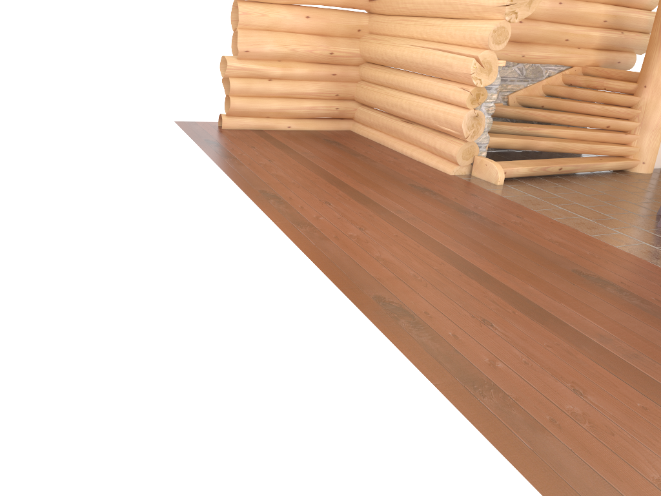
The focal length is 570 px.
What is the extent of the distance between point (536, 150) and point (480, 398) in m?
6.18

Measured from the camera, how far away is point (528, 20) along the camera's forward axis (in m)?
8.78

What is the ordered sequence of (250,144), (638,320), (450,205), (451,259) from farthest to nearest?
(250,144)
(450,205)
(451,259)
(638,320)

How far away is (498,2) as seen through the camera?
6816 millimetres

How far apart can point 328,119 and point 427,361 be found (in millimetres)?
7421

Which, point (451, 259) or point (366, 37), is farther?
point (366, 37)

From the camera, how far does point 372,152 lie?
340 inches

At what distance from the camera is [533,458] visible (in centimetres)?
266

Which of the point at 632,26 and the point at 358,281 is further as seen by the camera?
the point at 632,26

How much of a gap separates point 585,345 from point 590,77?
23.2ft

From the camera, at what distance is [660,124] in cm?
871

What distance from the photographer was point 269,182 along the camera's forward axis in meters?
6.64

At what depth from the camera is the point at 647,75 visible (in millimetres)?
8567

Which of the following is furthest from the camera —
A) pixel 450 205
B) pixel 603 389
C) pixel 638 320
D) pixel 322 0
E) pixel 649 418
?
pixel 322 0

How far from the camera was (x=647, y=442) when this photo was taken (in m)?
2.84

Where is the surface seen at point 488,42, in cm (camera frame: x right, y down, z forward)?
(194, -252, 704)

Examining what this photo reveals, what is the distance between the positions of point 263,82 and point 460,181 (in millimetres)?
3837

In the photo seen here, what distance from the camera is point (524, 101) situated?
30.4 ft

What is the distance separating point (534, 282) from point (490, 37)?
148 inches

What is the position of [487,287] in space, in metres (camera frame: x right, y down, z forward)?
(1.21, 0.30, 4.42)

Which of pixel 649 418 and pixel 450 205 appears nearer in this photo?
pixel 649 418

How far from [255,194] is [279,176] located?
82cm

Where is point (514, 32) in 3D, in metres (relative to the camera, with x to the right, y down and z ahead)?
(2.79, -3.26, 8.68)
